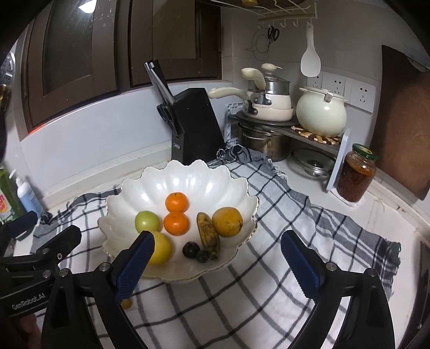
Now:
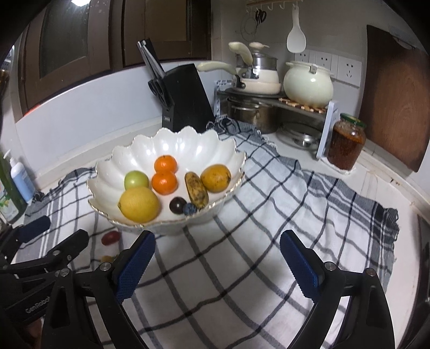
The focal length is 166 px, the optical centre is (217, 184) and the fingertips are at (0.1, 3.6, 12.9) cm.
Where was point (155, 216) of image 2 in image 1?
[167, 259]
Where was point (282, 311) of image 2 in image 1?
[282, 346]
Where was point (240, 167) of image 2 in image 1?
[252, 214]
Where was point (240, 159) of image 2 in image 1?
[252, 204]
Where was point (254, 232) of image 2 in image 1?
[263, 276]
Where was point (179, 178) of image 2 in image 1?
[190, 218]
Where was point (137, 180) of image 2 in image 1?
[148, 221]
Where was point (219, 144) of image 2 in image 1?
[231, 181]
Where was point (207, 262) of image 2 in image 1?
[218, 304]
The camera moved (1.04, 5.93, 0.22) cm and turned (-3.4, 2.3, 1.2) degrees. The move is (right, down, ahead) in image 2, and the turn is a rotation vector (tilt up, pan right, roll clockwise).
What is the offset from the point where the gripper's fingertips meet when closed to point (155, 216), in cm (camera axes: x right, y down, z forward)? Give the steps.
Same point in image 1: (167, 259)
Lens distortion: too large to triangulate
Depth by eye ~ 22.7 cm
Right of the camera ~ -9.0 cm
Down from the camera ~ 4.6 cm
Offset = (right, down, depth) - fingertips = (-9.0, 4.6, 22.7) - (0.1, 3.6, 12.9) = (-9.1, 1.0, 9.8) cm
Would closing now pinch that exact spot? no
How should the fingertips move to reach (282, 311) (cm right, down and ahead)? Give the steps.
Same point in image 1: (282, 346)
Lens distortion: too large to triangulate
Depth by eye ~ 14.1 cm
Right of the camera ~ 7.6 cm
Down from the camera ~ 14.8 cm
Offset = (right, down, depth) - fingertips = (7.6, 14.8, 14.1) - (0.1, 3.6, 12.9) = (7.5, 11.2, 1.2) cm
Would closing now pinch that exact spot? no
